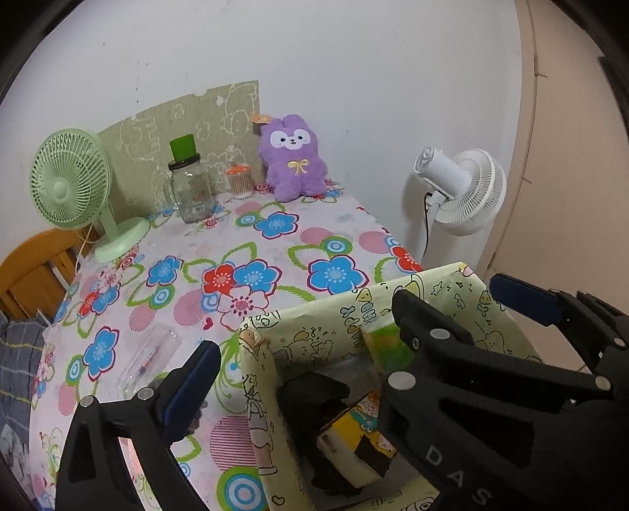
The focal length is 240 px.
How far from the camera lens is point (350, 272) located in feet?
1.082

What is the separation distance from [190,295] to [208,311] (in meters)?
0.050

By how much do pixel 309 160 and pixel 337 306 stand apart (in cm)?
41.3

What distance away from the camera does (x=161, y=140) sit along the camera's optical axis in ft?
1.418

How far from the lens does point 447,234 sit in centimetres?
97.3

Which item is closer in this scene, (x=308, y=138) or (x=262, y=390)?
(x=262, y=390)

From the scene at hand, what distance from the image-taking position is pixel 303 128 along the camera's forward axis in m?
0.487

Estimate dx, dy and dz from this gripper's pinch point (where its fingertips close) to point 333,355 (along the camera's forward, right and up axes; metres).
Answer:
(0.069, 0.015, -0.034)

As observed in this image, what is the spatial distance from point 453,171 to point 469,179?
62 millimetres

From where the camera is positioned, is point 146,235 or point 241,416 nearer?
point 241,416

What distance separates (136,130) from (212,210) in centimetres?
31.4

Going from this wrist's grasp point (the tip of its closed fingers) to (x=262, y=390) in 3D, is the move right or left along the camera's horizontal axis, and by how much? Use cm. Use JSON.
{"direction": "left", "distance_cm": 3.2}

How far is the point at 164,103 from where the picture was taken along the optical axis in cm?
37.4

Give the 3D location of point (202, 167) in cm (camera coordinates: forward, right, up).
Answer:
(42.3, -23.6, 22.1)

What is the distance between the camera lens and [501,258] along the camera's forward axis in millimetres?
967

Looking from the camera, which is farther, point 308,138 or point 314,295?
point 308,138

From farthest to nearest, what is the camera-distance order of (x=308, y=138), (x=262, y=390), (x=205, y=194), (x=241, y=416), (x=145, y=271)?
(x=308, y=138) → (x=205, y=194) → (x=145, y=271) → (x=241, y=416) → (x=262, y=390)

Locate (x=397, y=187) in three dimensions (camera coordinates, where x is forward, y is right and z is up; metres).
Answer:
(0.737, 0.266, 0.290)

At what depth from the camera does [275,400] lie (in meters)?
0.146

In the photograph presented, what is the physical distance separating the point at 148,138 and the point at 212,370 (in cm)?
61.3

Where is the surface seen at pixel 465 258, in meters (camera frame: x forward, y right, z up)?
(1.143, 0.810, 0.091)

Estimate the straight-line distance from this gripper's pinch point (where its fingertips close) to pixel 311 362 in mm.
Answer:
79

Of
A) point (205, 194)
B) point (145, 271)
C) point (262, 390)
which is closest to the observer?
point (262, 390)

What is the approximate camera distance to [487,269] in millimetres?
1078

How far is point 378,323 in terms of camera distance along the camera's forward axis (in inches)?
7.29

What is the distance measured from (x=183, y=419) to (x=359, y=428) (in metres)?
0.112

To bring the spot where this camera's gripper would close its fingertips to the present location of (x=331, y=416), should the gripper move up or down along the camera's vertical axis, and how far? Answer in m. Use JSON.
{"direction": "down", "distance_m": 0.066}
